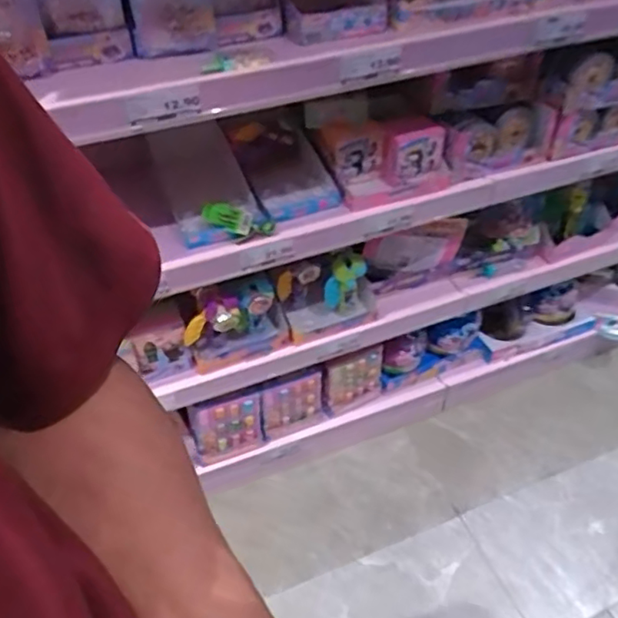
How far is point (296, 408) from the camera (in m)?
1.32
